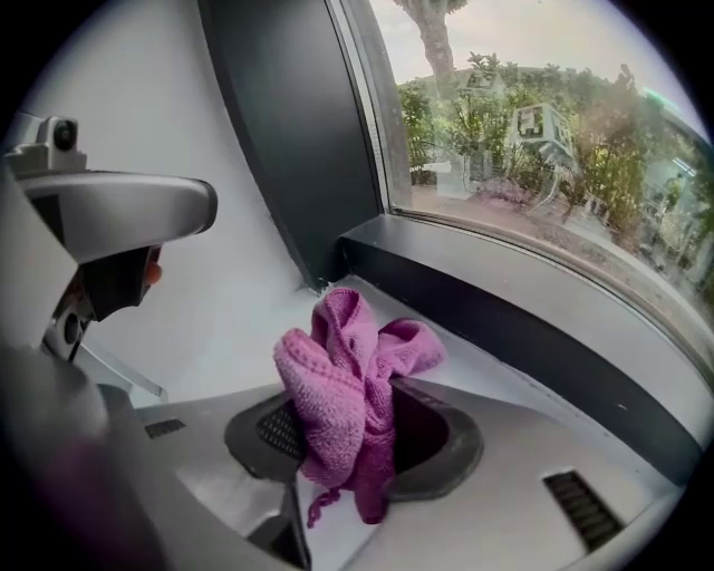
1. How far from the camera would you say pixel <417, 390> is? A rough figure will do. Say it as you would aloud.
Eight centimetres
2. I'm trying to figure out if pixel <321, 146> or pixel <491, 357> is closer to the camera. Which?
Pixel <491, 357>
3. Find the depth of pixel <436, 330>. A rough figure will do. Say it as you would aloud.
Thirteen centimetres
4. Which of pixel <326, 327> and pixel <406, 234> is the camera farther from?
Pixel <406, 234>
